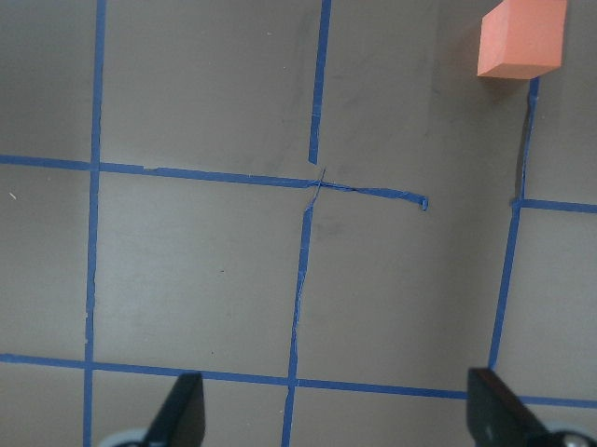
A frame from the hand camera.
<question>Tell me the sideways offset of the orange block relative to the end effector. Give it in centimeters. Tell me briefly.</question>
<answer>Roughly 20.0 cm right for the orange block.</answer>
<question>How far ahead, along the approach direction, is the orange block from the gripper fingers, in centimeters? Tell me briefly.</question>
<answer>28.1 cm more.</answer>
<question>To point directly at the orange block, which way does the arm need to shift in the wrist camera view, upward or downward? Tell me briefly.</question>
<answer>Camera frame says up.</answer>
